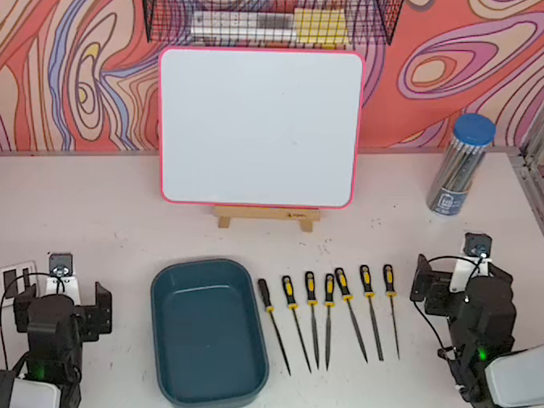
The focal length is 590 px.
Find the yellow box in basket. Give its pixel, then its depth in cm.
(315, 27), 83.5 cm
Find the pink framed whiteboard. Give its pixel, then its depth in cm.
(239, 126), 102.6 cm
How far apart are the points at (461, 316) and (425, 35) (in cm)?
53.9
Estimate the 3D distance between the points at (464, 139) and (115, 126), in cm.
66.5
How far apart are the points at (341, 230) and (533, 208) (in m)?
0.38
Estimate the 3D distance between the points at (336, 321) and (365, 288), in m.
0.08
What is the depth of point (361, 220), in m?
1.12
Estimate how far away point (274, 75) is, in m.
1.00
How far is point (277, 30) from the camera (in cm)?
83.7
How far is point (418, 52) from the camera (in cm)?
109.1
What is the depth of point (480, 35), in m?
1.07
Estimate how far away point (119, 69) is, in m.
1.11
